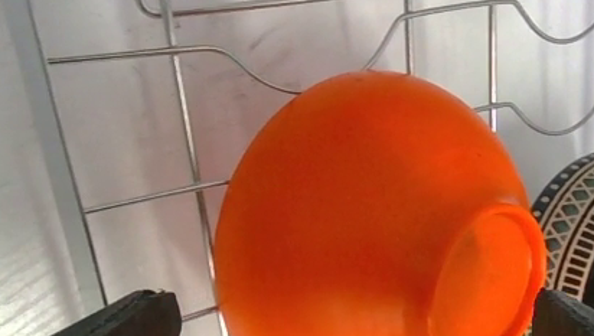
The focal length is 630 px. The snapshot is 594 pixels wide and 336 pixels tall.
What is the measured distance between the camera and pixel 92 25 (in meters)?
0.212

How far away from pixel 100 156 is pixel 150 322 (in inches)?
3.74

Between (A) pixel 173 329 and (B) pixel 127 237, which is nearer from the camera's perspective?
(A) pixel 173 329

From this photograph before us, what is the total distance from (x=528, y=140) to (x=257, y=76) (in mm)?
162

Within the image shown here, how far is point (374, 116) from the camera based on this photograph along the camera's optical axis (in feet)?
0.555

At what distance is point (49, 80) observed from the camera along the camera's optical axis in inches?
8.14

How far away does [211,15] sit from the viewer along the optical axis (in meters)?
0.234

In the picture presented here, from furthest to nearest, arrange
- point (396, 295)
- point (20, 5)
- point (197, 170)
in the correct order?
point (197, 170)
point (20, 5)
point (396, 295)

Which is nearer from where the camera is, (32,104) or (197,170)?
(32,104)

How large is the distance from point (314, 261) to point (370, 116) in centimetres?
4.2

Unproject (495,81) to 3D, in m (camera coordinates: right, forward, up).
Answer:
(0.101, 0.314, 0.044)

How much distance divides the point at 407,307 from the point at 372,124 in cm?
5.0

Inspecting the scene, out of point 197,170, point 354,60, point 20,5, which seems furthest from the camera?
point 354,60

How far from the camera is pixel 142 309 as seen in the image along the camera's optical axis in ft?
0.429

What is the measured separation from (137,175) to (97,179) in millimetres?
14

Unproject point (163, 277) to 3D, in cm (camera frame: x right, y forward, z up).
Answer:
(-4.8, 23.2, -4.1)

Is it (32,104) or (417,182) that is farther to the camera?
(32,104)

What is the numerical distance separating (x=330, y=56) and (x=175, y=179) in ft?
0.273

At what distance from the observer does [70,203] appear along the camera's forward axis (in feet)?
0.701

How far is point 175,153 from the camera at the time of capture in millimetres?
230

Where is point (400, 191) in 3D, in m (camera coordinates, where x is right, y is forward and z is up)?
(0.026, 0.157, -0.006)

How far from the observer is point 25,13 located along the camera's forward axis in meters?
0.202

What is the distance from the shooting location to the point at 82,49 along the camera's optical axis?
21.1 centimetres
